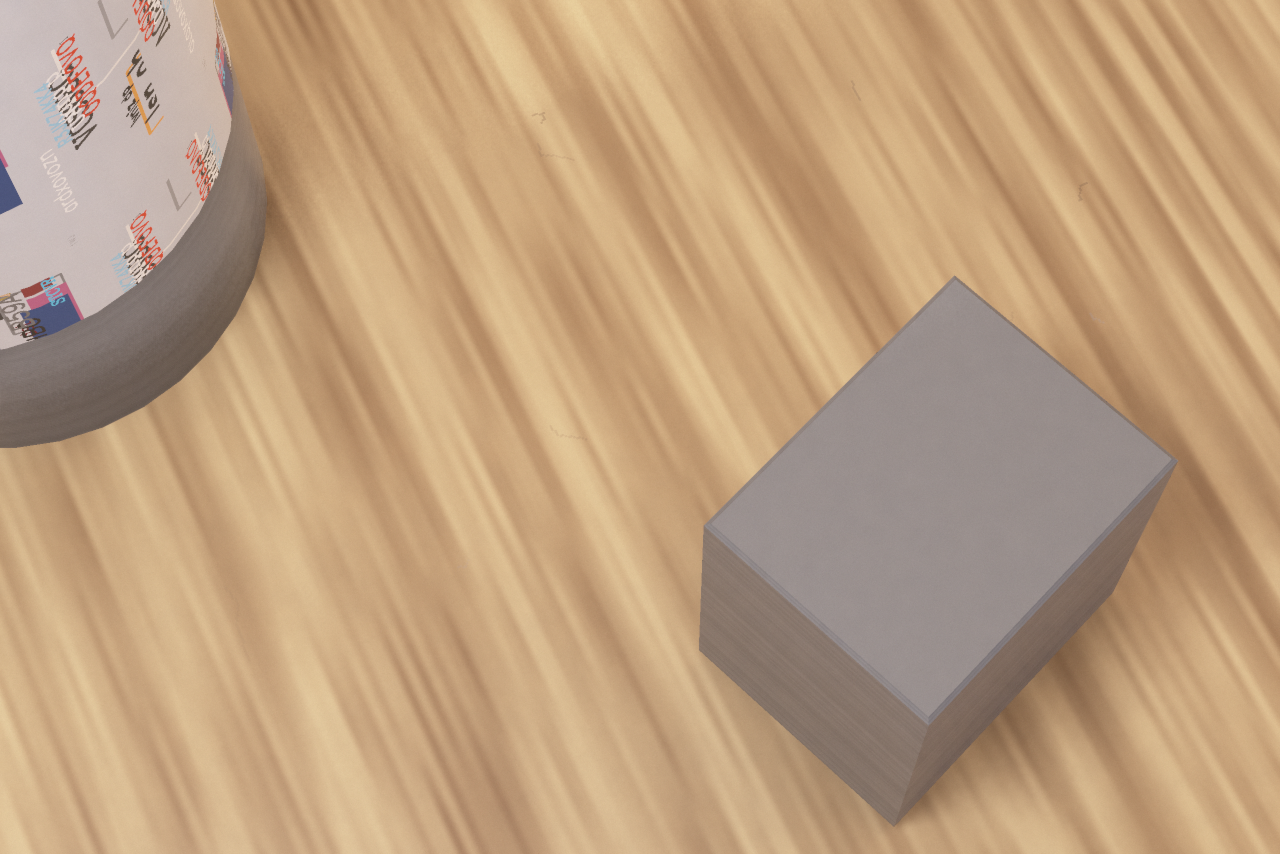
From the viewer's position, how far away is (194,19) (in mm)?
400

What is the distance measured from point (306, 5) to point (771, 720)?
158mm

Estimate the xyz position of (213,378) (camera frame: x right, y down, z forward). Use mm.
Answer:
(-74, -8, 460)

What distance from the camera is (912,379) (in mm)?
391

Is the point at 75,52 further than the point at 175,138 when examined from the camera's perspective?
No

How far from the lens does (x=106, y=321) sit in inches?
16.75

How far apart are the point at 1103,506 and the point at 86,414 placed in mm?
174

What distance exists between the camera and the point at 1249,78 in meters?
0.480

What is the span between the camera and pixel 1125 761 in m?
0.433

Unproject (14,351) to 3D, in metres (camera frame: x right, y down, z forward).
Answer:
(-0.099, -0.012, 0.421)

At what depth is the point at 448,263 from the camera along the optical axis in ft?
1.535

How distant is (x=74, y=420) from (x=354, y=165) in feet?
0.224

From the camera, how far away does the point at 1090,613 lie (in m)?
0.438

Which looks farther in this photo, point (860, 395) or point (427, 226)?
point (427, 226)

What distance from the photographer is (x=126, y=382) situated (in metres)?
0.447

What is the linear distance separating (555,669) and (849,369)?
2.89 inches

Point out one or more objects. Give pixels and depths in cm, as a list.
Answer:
- block (925, 547): 38.1 cm
